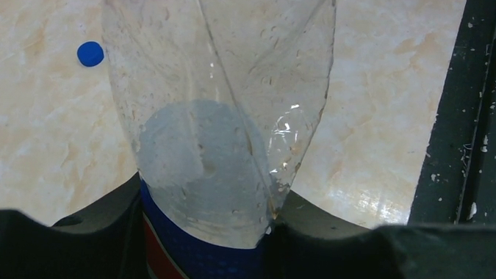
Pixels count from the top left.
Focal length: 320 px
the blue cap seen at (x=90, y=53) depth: 37.3 cm.
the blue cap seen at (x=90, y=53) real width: 3.0 cm.
